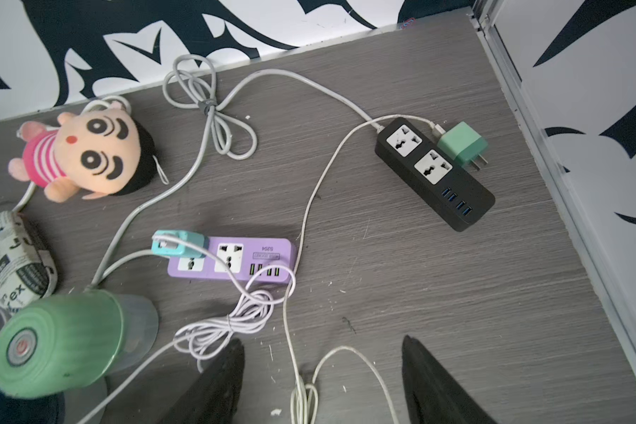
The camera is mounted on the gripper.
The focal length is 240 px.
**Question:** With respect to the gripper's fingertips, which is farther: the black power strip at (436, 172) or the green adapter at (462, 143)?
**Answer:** green adapter

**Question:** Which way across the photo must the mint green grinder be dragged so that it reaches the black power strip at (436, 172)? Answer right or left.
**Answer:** right

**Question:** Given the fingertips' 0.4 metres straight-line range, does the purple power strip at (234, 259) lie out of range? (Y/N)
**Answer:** N

